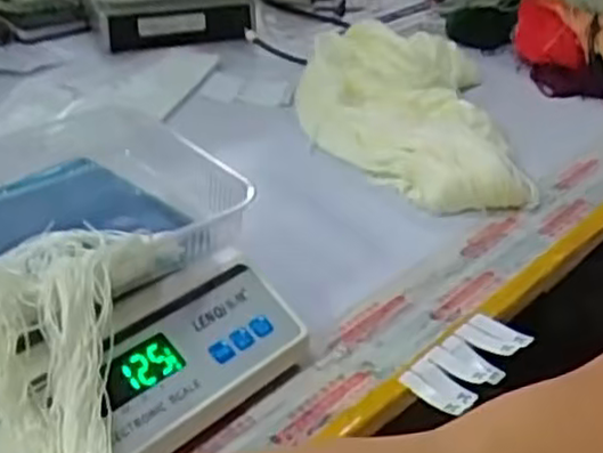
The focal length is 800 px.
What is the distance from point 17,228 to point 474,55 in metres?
0.60

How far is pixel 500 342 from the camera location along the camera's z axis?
553 mm

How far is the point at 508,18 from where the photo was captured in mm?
989

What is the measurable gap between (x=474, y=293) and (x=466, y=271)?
3.3 cm

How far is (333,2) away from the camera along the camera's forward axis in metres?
1.17

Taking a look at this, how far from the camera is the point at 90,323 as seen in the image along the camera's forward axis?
43.4cm

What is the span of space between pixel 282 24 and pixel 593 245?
592 millimetres

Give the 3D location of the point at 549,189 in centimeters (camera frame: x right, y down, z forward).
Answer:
(23.3, -3.5, 73.1)

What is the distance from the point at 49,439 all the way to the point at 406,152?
41.7 cm

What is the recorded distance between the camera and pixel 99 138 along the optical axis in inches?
24.89

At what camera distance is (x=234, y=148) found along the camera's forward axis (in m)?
0.79

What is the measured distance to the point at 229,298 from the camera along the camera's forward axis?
52.9 cm

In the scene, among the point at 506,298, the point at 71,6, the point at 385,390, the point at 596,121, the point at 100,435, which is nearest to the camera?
the point at 100,435

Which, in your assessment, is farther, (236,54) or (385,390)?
(236,54)

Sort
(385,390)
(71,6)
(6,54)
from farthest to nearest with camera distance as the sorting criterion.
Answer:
(71,6) → (6,54) → (385,390)

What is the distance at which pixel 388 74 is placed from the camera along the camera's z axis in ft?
2.80

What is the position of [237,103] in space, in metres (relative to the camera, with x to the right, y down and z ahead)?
(-0.066, -0.132, 0.887)

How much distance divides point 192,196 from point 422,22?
25.11 inches

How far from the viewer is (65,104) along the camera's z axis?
0.90 meters

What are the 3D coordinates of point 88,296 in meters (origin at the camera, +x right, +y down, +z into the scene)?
(-0.109, 0.036, 0.439)

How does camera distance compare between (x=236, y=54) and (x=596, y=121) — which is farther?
(x=236, y=54)

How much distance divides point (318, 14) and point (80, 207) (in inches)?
25.78
